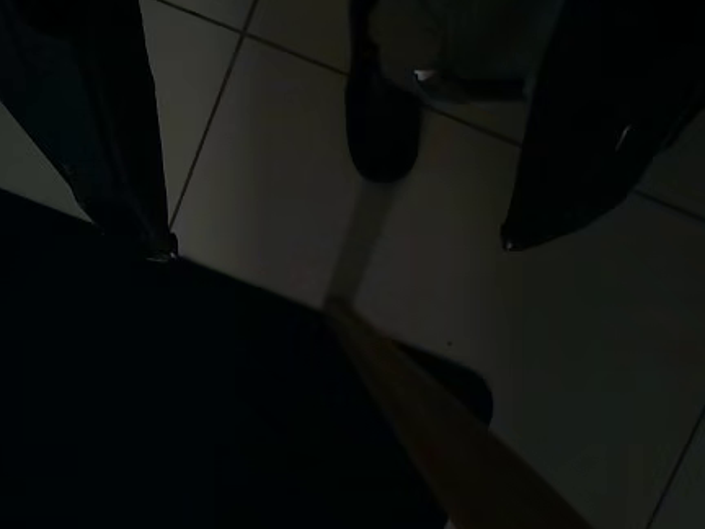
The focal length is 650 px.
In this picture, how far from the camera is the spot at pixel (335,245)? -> About 0.680 m from the camera.
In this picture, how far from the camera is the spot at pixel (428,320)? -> About 0.688 m from the camera.
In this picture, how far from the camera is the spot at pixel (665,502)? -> About 0.723 m from the camera.
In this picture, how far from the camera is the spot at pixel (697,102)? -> About 0.084 m from the camera.
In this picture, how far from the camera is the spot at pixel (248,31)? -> About 0.658 m from the camera.
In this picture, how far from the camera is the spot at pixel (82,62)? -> About 0.070 m from the camera.
